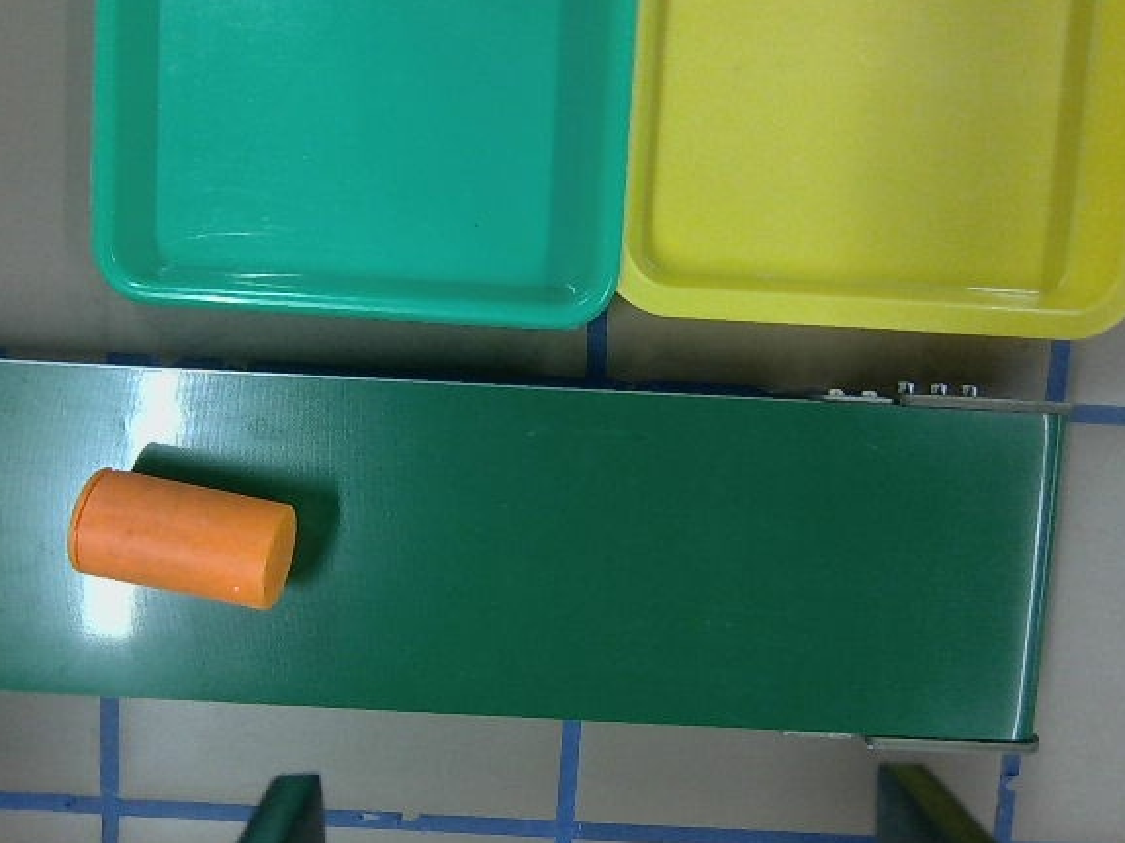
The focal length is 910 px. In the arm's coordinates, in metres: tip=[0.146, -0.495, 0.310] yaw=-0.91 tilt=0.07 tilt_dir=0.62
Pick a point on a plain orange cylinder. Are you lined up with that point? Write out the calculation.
Plain orange cylinder: pixel (141, 529)
Where the gripper would land: (554, 567)
Gap right in the picture: about -0.171 m
Gap up in the picture: about 0.026 m
Picture right, in the arm's axes = (cos(yaw), sin(yaw)) = (cos(-0.91), sin(-0.91)) = (0.614, -0.790)
Picture up, in the arm's axes = (-sin(yaw), cos(yaw)) = (0.790, 0.614)
Move = gap right * picture right + gap up * picture up = -0.171 * (0.614, -0.790) + 0.026 * (0.790, 0.614) = (-0.084, 0.151) m
Target = tip + move = (0.146, -0.495) + (-0.084, 0.151) = (0.062, -0.344) m
Distance to move = sqrt((-0.084)^2 + 0.151^2) = 0.173 m
Lined up (within 0.02 m)? 0.173 >= 0.02, so no
